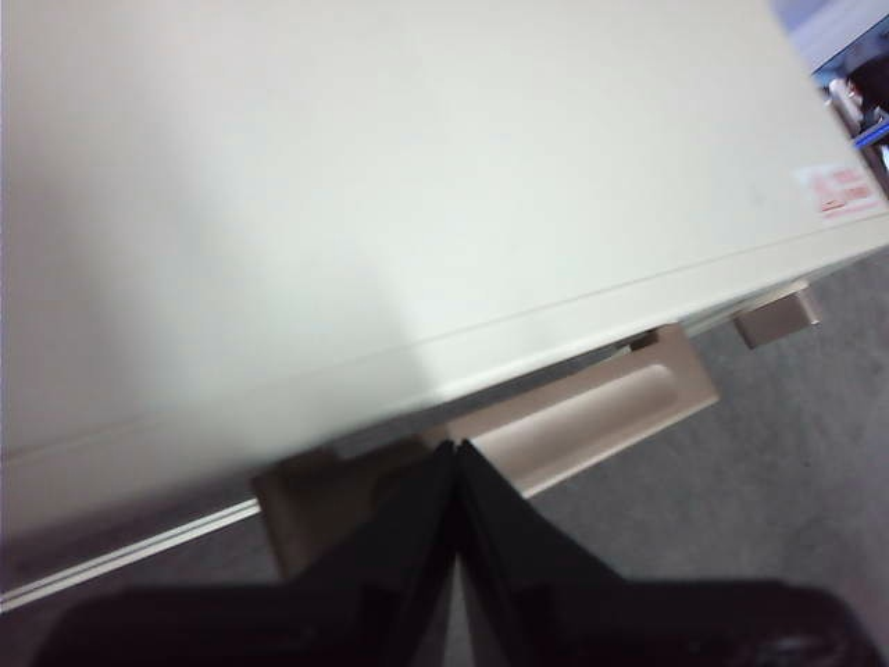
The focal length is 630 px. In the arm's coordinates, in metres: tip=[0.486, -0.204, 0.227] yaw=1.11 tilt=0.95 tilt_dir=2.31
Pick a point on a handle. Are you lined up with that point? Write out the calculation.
Handle: pixel (584, 409)
Spot straight below the gripper: (447, 493)
Gap right in the image ≈ 0.044 m
Gap up in the image ≈ 0.030 m
Image right, in the arm's axes = (cos(yaw), sin(yaw)) = (cos(1.11), sin(1.11)) = (0.445, 0.896)
Image up, in the arm's axes = (-sin(yaw), cos(yaw)) = (-0.896, 0.445)
Move = gap right × image right + gap up × image up = 0.044 × (0.445, 0.896) + 0.030 × (-0.896, 0.445) = (-0.007, 0.053) m
Goal = tip + move = (0.486, -0.204) + (-0.007, 0.053) = (0.479, -0.151) m
Length of the move = √((-0.007)² + 0.053²) = 0.053 m
Lined up (within 0.02 m)? 0.053 ≥ 0.02, so no
